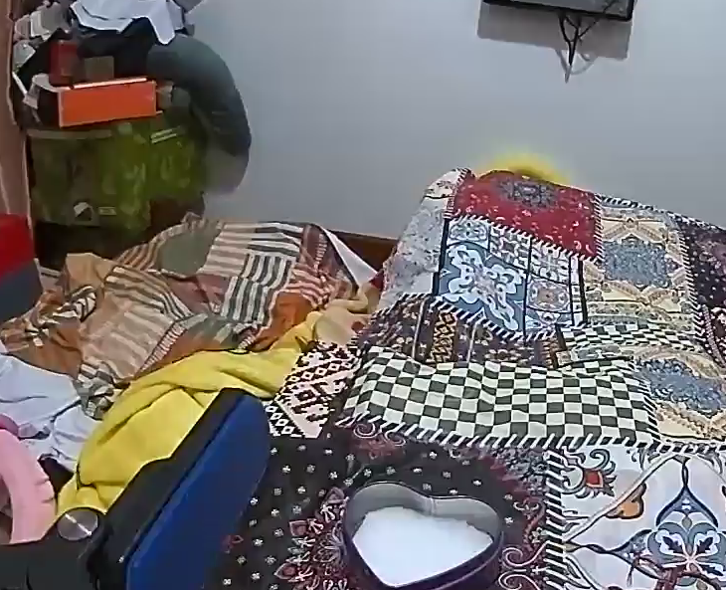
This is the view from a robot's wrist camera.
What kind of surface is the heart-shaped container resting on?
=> A patterned patchwork fabric cover
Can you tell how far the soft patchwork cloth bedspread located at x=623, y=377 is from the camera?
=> approx. 54 cm
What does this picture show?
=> A cluttered room with a heart-shaped container of something white on a patterned patchwork cover, beside a heap of crumpled fabrics and a pile of items against a pale wall.
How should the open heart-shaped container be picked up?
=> Grip it by its rim or sides and keep it level so the white contents don't spill.
